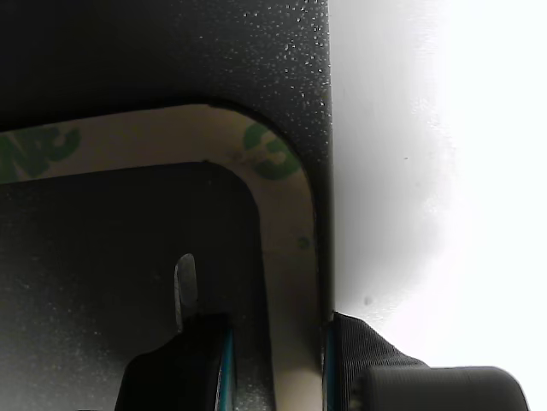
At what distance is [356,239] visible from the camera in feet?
0.410

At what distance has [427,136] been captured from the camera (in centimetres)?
11.6

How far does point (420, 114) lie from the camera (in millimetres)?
114

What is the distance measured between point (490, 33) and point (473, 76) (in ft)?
0.033

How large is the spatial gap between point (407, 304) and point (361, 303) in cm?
1.1

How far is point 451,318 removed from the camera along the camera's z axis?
0.446ft

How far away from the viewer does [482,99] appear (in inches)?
4.46

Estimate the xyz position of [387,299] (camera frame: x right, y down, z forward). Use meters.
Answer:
(0.024, 0.018, 0.132)

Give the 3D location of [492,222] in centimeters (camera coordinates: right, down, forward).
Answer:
(4.7, 0.1, 12.5)

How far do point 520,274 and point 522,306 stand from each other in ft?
0.034

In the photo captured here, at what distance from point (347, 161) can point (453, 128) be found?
23 millimetres

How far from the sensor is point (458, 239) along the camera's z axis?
0.127 m

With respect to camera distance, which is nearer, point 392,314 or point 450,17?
point 450,17

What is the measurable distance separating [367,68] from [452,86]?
18 mm

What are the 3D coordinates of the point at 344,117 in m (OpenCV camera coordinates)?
(0.012, -0.020, 0.114)

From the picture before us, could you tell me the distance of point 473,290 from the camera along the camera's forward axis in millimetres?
133

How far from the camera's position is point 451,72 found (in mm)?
111

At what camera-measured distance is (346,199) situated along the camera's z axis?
0.121 meters
